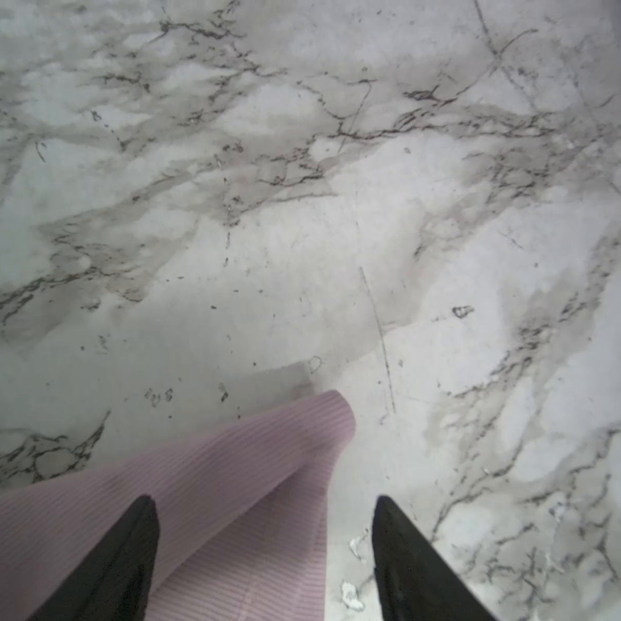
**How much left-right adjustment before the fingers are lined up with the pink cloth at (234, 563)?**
left by 0.8 cm

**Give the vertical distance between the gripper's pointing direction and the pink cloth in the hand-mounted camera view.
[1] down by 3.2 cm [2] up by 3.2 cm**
[1]

